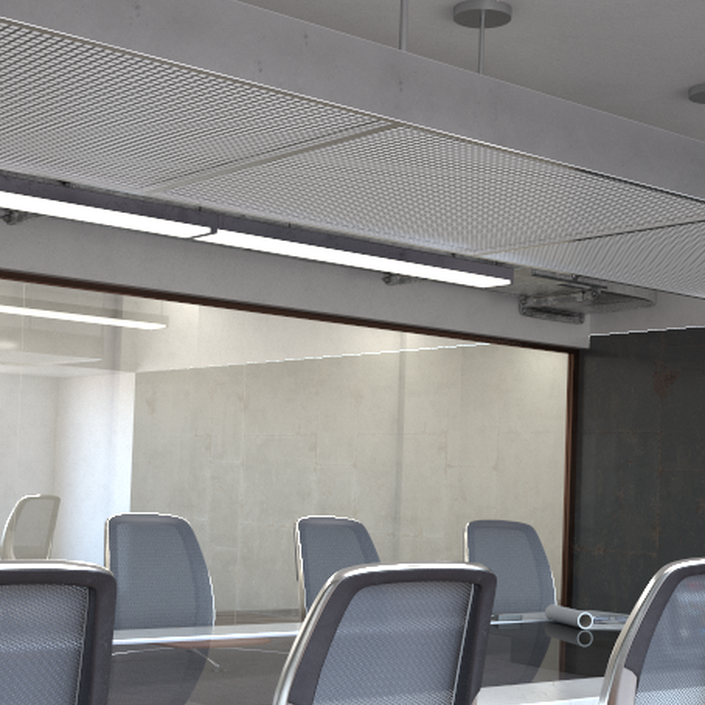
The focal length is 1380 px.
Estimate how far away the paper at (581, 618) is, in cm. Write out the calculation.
Opposite edges: (543, 611), (625, 623)
True size ≈ 35.2 cm
Apparent size = √((625 - 543)² + (623 - 611)²) = 83 px
Distance = focal length × true size / apparent size = 1380 × 35.2 / 83 = 585.3 cm
